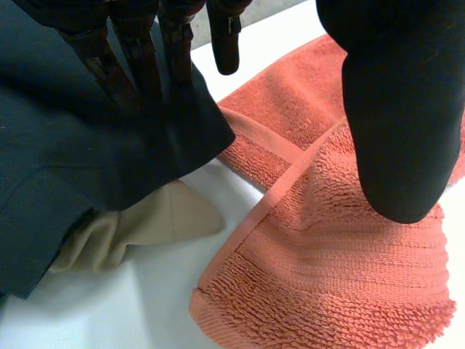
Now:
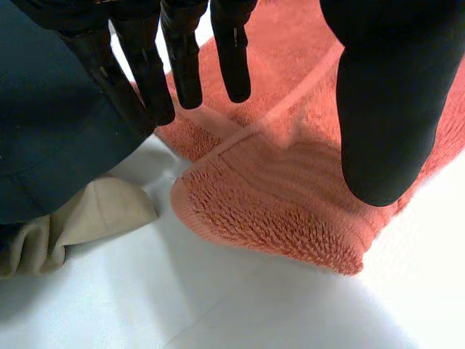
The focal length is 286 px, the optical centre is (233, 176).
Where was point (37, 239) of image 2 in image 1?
[104, 234]
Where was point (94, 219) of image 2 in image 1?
[163, 222]
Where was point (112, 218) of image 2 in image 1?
[180, 224]
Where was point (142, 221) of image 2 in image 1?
[207, 231]
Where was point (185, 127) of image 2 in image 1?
[253, 150]
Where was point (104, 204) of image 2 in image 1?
[175, 209]
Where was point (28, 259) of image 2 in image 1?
[89, 254]
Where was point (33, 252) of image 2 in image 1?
[96, 247]
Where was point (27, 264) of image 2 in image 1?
[87, 259]
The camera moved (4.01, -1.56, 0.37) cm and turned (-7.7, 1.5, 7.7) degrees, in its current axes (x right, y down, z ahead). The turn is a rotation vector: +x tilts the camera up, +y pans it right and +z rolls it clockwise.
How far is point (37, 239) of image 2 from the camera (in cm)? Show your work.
Match in image 1: (104, 234)
Lens distortion: small
With the camera's turn undone = (104, 234) rotated by (7.7, -1.5, -7.7) degrees = (104, 212)
Parallax in x = 104 − 37 = 67 px
Pixels from centre = 104 − 233 = -129 px
Depth = (focal length × move right − pixels from centre × move ahead) ÷ parallax = (286 × 4.01 − (-129) × 0.37) ÷ 67 = (1146.86 − (-47.73)) ÷ 67 = 1194.59 ÷ 67 = 17.8 cm
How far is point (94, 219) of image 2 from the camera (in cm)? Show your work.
Match in image 1: (163, 222)
Lens distortion: small
With the camera's turn undone = (163, 222) rotated by (7.7, -1.5, -7.7) degrees = (160, 193)
Parallax in x = 160 − 94 = 66 px
Pixels from centre = 160 − 233 = -73 px
Depth = (focal length × move right − pixels from centre × move ahead) ÷ parallax = (286 × 4.01 − (-73) × 0.37) ÷ 66 = (1146.86 − (-27.01)) ÷ 66 = 1173.87 ÷ 66 = 17.8 cm
